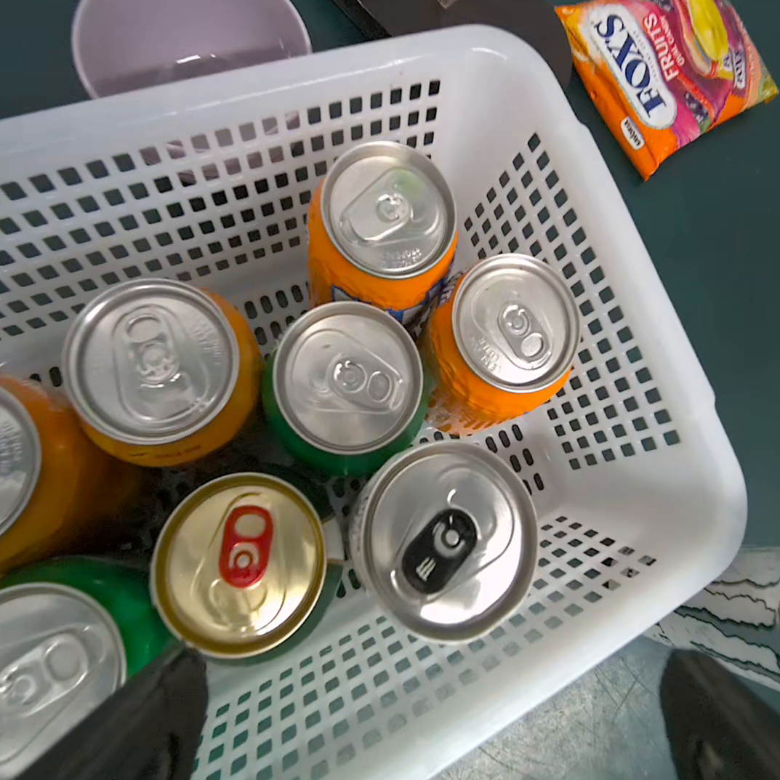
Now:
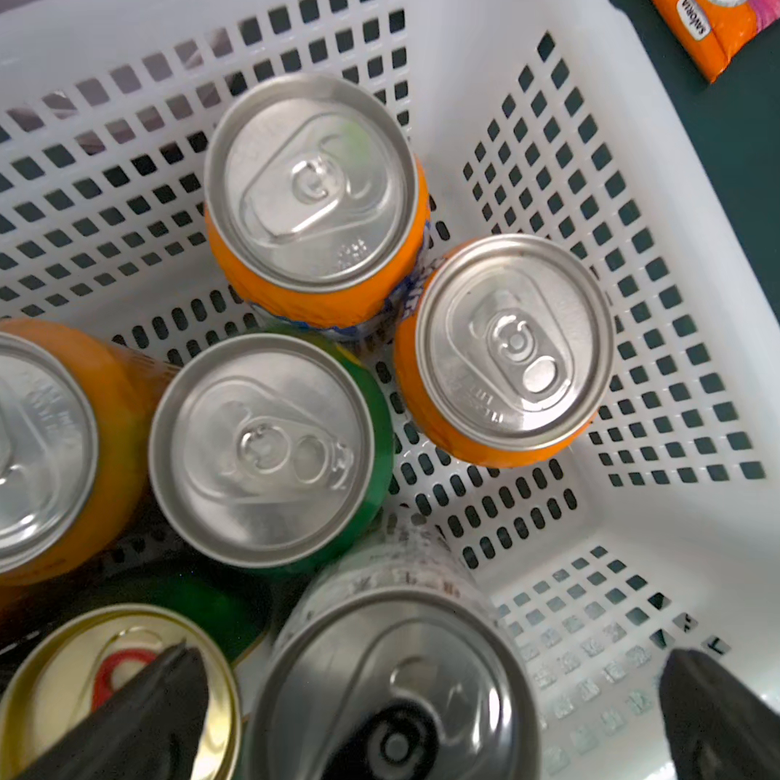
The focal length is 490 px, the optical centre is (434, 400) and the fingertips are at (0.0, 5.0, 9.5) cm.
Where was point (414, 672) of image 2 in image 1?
[461, 495]
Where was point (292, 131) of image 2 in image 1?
[377, 175]
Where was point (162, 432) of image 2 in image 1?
[281, 360]
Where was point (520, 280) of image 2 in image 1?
[521, 284]
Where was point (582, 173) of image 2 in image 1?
[556, 228]
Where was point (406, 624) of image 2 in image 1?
[455, 467]
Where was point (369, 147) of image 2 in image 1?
[425, 192]
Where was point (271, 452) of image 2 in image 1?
[354, 379]
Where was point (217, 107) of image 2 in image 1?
[301, 157]
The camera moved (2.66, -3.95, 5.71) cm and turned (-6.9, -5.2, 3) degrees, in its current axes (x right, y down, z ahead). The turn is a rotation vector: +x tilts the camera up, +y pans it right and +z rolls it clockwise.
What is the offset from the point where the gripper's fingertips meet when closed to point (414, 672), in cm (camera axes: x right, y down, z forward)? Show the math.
Same point in image 1: (461, 495)
Lens distortion: small
Without the rotation = (461, 495) rotated by (6.9, 5.2, -3) degrees = (509, 433)
Disparity in y = 433 - 672 = -239 px
Pixels from centre = 433 - 400 = 33 px
Depth = (focal length · move down - pixels from centre · move ahead) / disparity = (490 · (-3.95) - 33 · 5.71) / (-239) = (-1935.5 - 188.43) / (-239) = -2123.93 / (-239) = 8.9 cm
Right of the camera ≈ -0.4 cm
Down from the camera ≈ 4.6 cm
From the fingertips = (right, down, depth) - fingertips = (-0.4, 4.6, 8.9) - (0.0, 5.0, 9.5) = (-0.4, -0.4, -0.6) cm
Between the fingers? yes
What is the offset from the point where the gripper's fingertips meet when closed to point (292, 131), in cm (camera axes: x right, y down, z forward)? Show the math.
Same point in image 1: (377, 175)
Lens distortion: small
Without the rotation = (377, 175) rotated by (6.9, 5.2, -3) degrees = (406, 104)
Disparity in x = 406 - 292 = 114 px
Pixels from centre = 406 - 434 = -28 px
Depth = (focal length · move right - pixels from centre · move ahead) / disparity = (490 · 2.66 - (-28) · 5.71) / 114 = (1303.4 - (-159.88)) / 114 = 1463.28 / 114 = 12.8 cm
Right of the camera ≈ -3.7 cm
Down from the camera ≈ -6.6 cm
From the fingertips = (right, down, depth) - fingertips = (-3.7, -6.6, 12.8) - (0.0, 5.0, 9.5) = (-3.7, -11.6, 3.3) cm
Between the fingers? no
